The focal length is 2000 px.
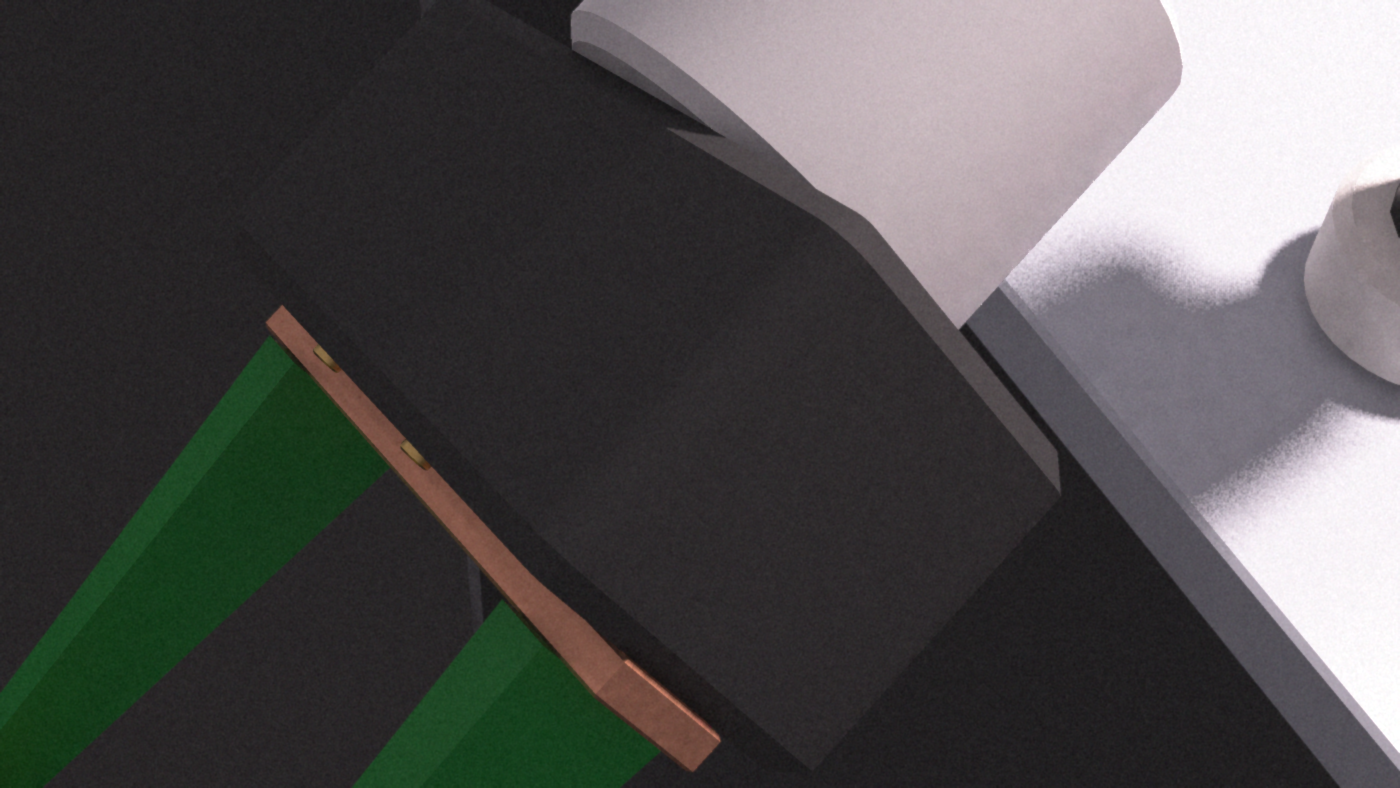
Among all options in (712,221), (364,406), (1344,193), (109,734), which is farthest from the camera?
(109,734)

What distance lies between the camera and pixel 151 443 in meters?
1.484

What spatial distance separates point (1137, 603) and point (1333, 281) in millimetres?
927

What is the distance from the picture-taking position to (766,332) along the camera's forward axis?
0.746ft

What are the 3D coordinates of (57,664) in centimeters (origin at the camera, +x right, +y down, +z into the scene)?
(-10.0, 4.2, 31.2)

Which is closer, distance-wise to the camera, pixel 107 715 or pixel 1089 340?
pixel 107 715

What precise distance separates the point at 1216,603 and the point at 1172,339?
3.00 inches

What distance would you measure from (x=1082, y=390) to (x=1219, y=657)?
0.929m

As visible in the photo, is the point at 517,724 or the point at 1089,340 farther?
the point at 1089,340

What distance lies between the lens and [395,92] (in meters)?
0.308

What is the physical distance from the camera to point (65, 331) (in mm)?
1545

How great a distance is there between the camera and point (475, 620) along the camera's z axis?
4.497ft

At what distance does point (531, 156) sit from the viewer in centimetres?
27.4

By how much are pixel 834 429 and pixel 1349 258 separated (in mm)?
337

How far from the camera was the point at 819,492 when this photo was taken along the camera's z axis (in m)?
0.239

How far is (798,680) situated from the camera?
250 mm

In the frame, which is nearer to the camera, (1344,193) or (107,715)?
(107,715)

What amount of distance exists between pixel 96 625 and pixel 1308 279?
36.7cm

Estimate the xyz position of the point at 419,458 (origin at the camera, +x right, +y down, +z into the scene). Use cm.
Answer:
(-3.6, 0.8, 26.0)

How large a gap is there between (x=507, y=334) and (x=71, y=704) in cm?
11.3

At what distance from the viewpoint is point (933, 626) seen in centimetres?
25.8

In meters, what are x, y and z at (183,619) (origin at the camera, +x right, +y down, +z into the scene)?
(-0.083, 0.036, 0.320)

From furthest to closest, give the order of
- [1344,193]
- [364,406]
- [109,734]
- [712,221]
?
[109,734] > [1344,193] > [364,406] > [712,221]
